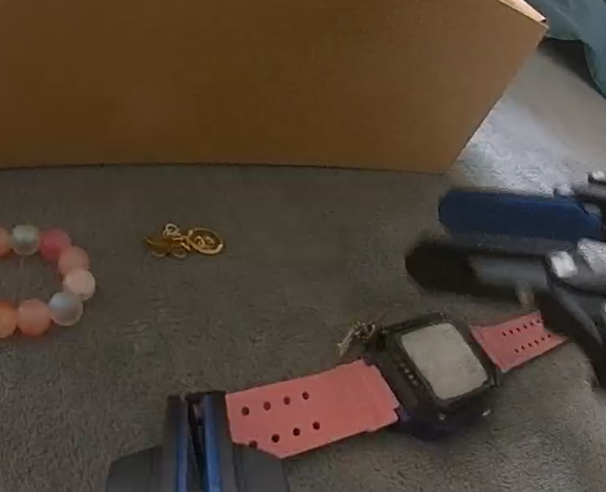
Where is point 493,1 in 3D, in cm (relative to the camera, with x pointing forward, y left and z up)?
(20.4, -8.9, 10.7)

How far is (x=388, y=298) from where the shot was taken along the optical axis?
0.685ft

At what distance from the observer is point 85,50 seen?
0.15 meters

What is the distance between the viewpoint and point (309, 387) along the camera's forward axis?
0.15m

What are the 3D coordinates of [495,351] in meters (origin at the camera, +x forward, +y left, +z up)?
(0.205, -0.082, -0.041)

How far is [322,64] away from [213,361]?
0.12 meters

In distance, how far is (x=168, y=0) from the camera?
149 millimetres

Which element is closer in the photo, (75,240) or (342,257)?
(75,240)

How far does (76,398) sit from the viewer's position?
0.13 meters

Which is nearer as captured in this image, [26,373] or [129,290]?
[26,373]

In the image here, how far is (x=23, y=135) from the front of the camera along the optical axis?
6.41 inches

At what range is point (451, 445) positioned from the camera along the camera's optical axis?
17.2 cm

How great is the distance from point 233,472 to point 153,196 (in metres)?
0.13

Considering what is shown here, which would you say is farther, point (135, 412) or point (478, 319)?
point (478, 319)

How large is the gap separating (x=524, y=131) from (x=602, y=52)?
515mm

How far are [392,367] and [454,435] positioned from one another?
0.04m

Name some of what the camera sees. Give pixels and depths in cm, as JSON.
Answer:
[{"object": "open cardboard box", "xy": [150, 40], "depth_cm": 15.7}, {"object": "watch", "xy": [404, 386], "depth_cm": 16.4}]

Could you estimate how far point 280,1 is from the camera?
0.545ft
